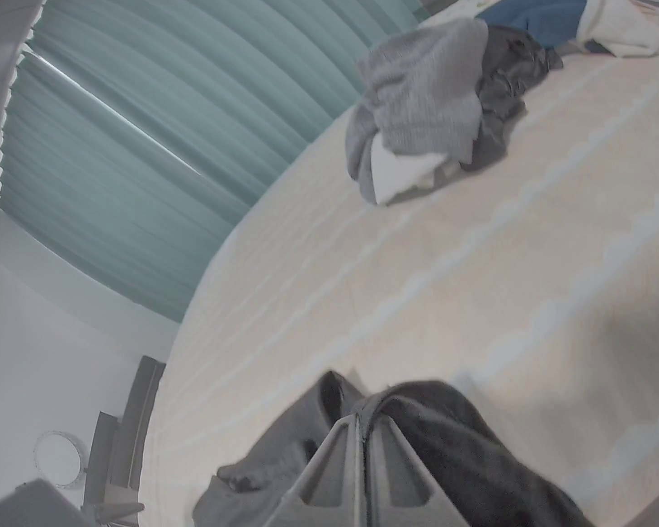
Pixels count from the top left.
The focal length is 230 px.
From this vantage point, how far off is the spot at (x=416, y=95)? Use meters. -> approx. 0.162 m
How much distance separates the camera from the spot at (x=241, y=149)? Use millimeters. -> approx. 1348 mm
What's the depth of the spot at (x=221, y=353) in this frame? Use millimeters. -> approx. 406 mm
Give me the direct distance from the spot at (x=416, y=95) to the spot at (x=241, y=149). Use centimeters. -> approx. 144.4 cm
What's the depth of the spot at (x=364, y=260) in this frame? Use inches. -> approx. 9.1 in
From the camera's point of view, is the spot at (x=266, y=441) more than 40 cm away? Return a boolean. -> false
